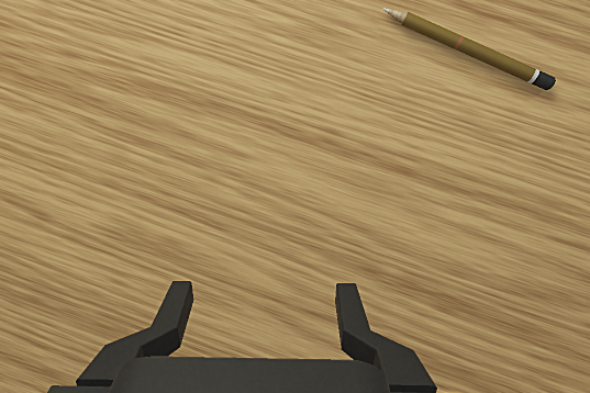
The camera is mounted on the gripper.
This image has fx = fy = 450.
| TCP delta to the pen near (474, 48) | 10.7 cm to the right / 8.3 cm up / 10.1 cm forward |
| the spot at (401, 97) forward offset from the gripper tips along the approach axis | 9.9 cm |
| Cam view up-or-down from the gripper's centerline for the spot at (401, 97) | up |
